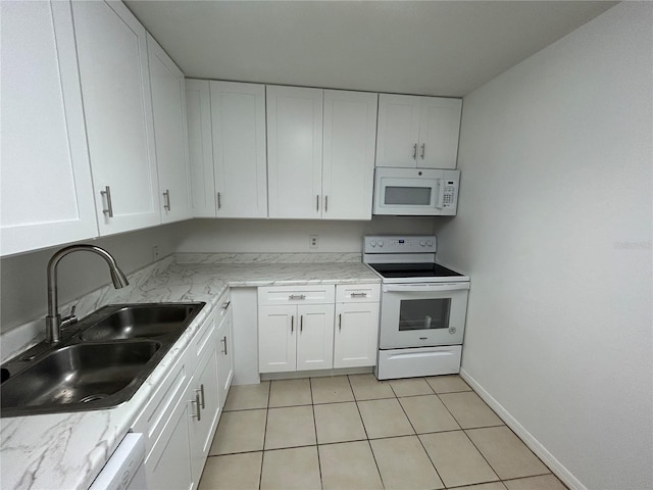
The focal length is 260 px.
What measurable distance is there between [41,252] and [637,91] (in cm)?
258

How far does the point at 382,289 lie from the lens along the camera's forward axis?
210 cm

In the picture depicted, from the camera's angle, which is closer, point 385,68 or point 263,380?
point 385,68

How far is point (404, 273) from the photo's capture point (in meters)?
2.36

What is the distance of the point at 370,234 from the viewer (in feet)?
8.54

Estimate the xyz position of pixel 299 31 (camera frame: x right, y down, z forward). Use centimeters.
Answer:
(-14, -112, 138)

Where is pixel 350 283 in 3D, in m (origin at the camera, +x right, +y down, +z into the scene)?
(0.19, 0.30, 2.06)

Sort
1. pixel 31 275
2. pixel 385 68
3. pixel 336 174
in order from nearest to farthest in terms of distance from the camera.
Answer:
pixel 31 275 → pixel 385 68 → pixel 336 174

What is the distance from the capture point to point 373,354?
219 centimetres

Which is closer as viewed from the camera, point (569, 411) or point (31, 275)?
point (31, 275)

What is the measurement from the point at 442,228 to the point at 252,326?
1.93m

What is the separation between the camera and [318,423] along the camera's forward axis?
1769 millimetres

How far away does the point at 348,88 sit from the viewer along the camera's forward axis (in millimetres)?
2061

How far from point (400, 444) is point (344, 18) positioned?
2.39 metres

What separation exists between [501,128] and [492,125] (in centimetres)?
10

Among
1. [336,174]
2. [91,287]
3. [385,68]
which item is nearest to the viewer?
[91,287]

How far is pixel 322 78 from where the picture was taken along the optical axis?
1.90 meters

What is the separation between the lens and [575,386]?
1.34 metres

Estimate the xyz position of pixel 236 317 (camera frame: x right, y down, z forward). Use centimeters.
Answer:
(-69, 56, 201)

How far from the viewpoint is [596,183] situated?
1.24 m

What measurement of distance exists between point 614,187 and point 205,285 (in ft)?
7.50

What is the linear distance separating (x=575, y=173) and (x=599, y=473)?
56.8 inches

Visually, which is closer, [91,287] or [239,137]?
[91,287]
